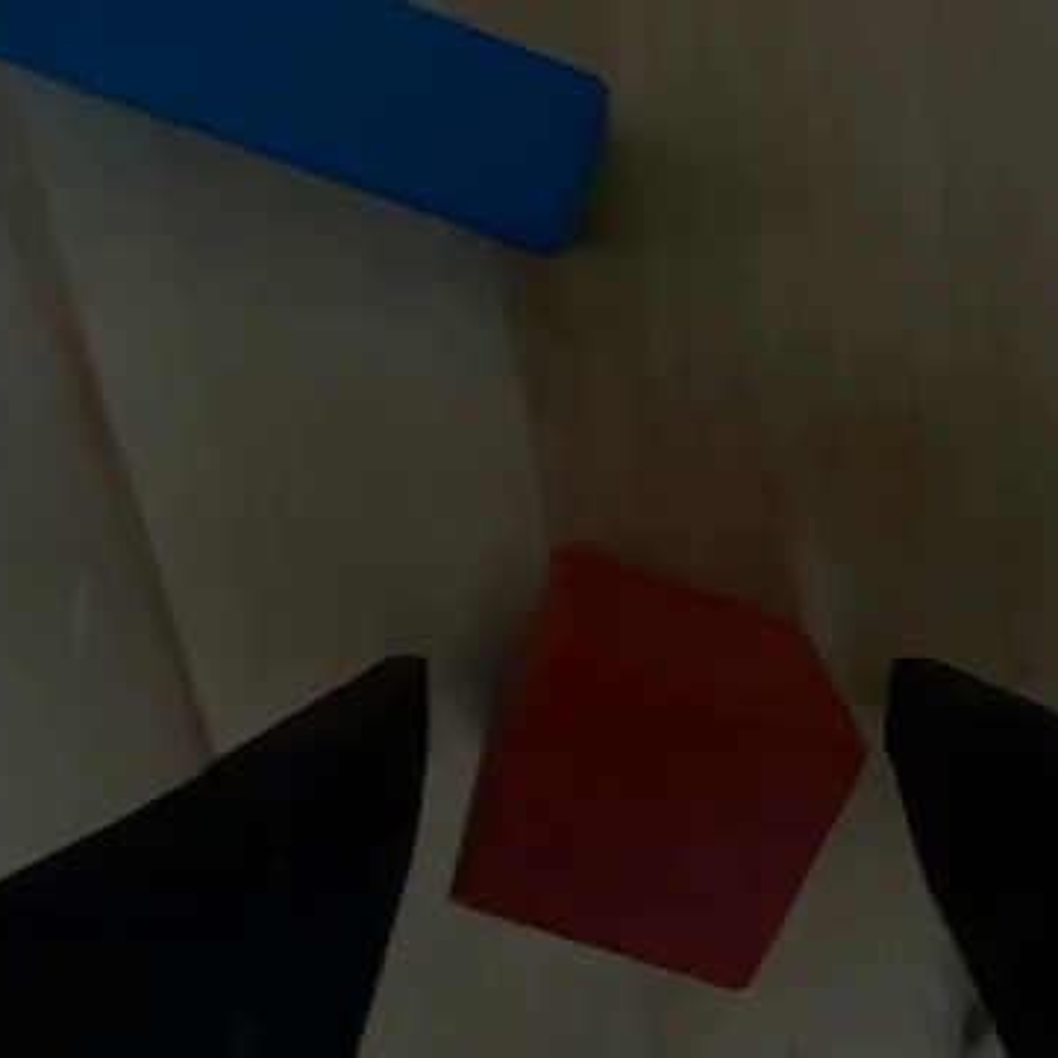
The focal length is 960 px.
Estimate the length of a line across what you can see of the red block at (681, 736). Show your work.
Actual size ≈ 3.9 cm
Opposite edges: (604, 948), (730, 603)
Apparent size = sqrt((730 - 604)^2 + (948 - 603)^2) = 367 px
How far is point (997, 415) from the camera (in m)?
0.10
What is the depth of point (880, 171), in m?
0.10
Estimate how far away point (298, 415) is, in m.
0.11
